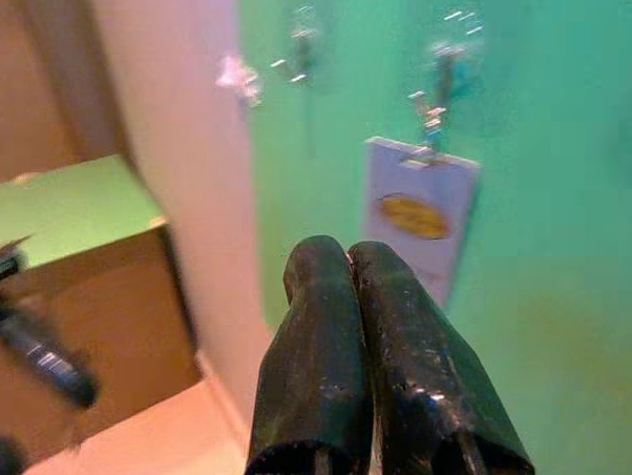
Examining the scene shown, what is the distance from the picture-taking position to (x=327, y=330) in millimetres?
64

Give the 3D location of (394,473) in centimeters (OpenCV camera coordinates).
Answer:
(1.2, 3.5, 6.2)

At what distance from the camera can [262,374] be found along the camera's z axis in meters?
0.07

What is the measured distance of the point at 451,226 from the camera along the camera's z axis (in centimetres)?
18.6

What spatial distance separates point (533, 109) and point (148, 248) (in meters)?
0.80

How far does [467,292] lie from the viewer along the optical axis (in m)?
0.19

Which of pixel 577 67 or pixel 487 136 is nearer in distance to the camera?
pixel 577 67

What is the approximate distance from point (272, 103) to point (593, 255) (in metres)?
0.21

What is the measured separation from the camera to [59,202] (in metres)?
0.86

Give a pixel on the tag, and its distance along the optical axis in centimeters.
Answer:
(417, 213), 19.4 centimeters

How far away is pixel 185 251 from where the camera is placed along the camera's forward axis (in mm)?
751

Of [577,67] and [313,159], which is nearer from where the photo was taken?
[577,67]

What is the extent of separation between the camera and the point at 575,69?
12.8 centimetres

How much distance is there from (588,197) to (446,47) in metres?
0.08

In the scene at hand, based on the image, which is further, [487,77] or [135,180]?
[135,180]

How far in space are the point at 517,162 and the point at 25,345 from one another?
0.21m

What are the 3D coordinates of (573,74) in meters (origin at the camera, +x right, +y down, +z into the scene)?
(0.080, -0.051, 0.129)

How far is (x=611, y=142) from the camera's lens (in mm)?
126
